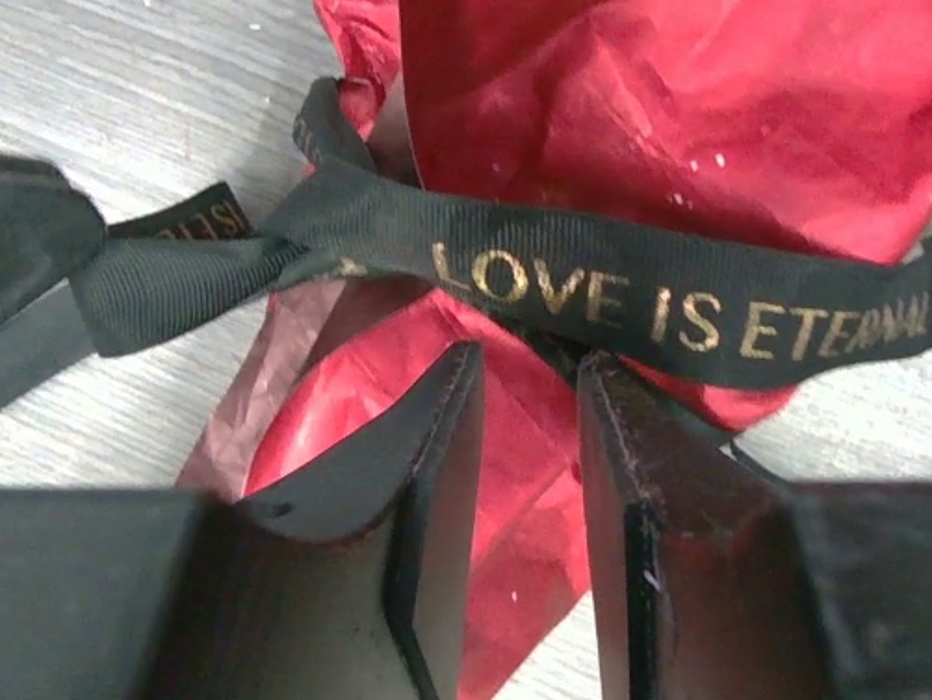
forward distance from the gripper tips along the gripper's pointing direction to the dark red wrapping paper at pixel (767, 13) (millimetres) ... 39
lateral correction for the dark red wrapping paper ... right
